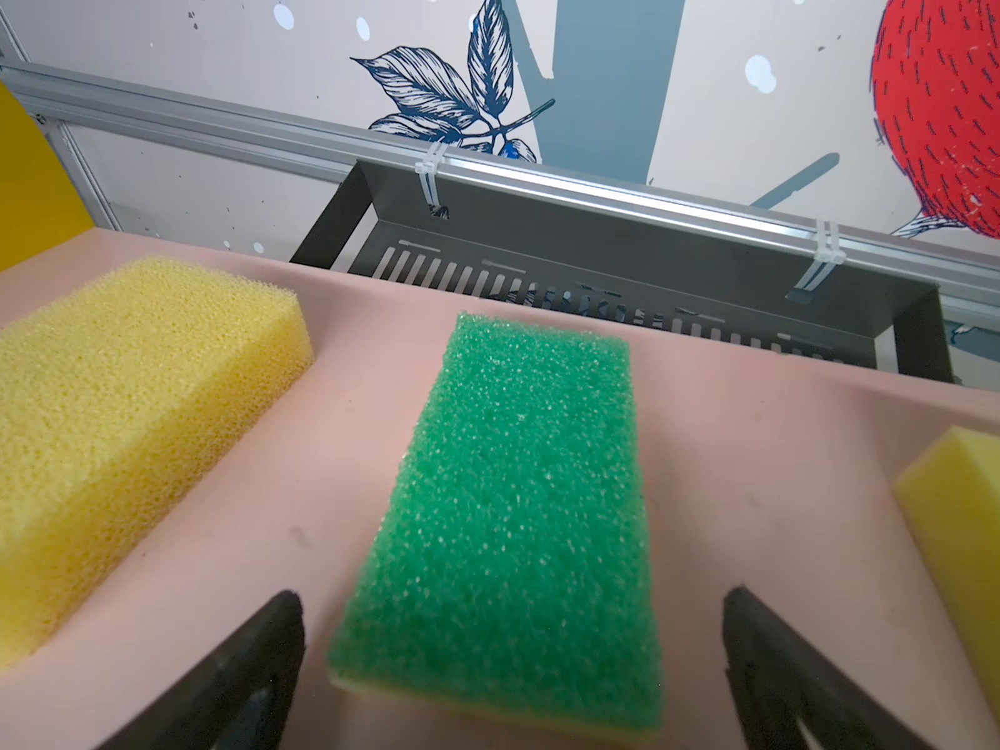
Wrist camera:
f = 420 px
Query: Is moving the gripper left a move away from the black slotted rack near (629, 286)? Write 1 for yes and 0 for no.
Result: 1
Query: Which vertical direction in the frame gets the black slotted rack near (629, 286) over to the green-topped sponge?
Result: down
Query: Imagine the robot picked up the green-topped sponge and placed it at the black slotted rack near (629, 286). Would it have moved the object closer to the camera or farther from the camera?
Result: farther
